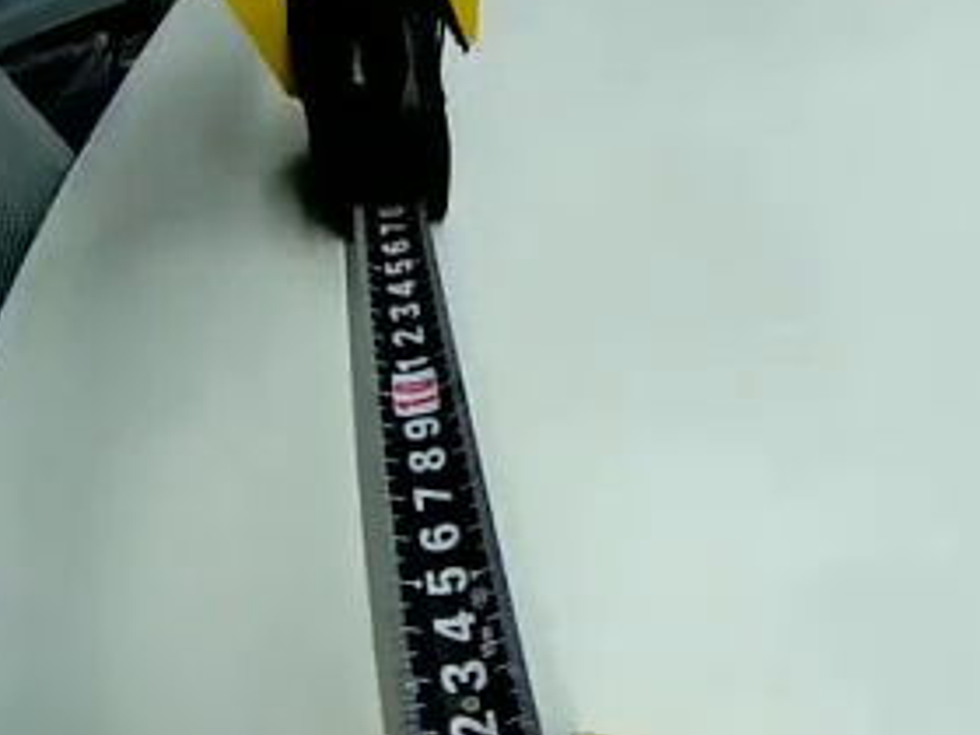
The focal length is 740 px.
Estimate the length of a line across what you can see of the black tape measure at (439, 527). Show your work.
Actual size ≈ 2.4 cm
Edge pixels: (375, 538), (489, 519)
Size in pixels = sqrt((489 - 375)^2 + (538 - 519)^2) = 116 px
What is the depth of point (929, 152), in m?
0.27
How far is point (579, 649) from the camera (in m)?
0.14
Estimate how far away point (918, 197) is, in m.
0.25
